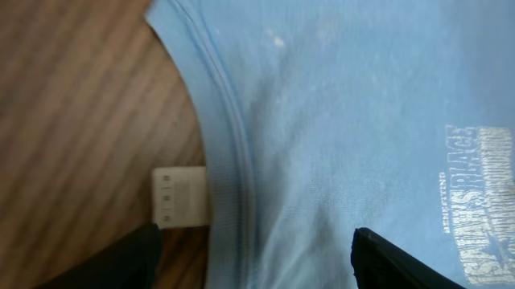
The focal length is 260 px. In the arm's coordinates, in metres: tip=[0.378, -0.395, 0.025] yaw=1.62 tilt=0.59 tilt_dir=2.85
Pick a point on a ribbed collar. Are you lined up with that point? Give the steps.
Ribbed collar: pixel (229, 144)
Where the gripper would land: (241, 221)
Error right in the picture ≈ -0.007 m
Error up in the picture ≈ 0.036 m
Picture right, in the arm's axes = (cos(yaw), sin(yaw)) = (cos(1.62), sin(1.62)) = (-0.049, 0.999)
Picture up, in the arm's axes = (-sin(yaw), cos(yaw)) = (-0.999, -0.049)
Move = error right * picture right + error up * picture up = -0.007 * (-0.049, 0.999) + 0.036 * (-0.999, -0.049) = (-0.036, -0.009) m
New position = tip + move = (0.378, -0.395) + (-0.036, -0.009) = (0.342, -0.404) m
Length of the move = sqrt((-0.036)^2 + (-0.009)^2) = 0.037 m
Lined up (within 0.02 m)? 0.037 >= 0.02, so no
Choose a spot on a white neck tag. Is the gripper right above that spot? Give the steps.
White neck tag: pixel (181, 197)
Where the gripper would land: (241, 221)
Error right in the picture ≈ -0.028 m
Error up in the picture ≈ 0.011 m
Picture right, in the arm's axes = (cos(yaw), sin(yaw)) = (cos(1.62), sin(1.62)) = (-0.049, 0.999)
Picture up, in the arm's axes = (-sin(yaw), cos(yaw)) = (-0.999, -0.049)
Move = error right * picture right + error up * picture up = -0.028 * (-0.049, 0.999) + 0.011 * (-0.999, -0.049) = (-0.010, -0.029) m
New position = tip + move = (0.378, -0.395) + (-0.010, -0.029) = (0.368, -0.424) m
Length of the move = sqrt((-0.010)^2 + (-0.029)^2) = 0.031 m
Lined up (within 0.02 m)? 0.031 >= 0.02, so no
